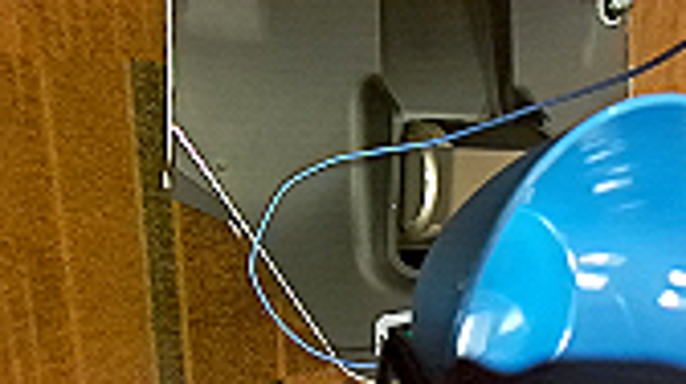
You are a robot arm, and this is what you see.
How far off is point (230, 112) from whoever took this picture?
roughly 37.8 cm
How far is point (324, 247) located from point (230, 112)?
roughly 16.9 cm
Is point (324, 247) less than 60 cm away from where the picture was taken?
yes
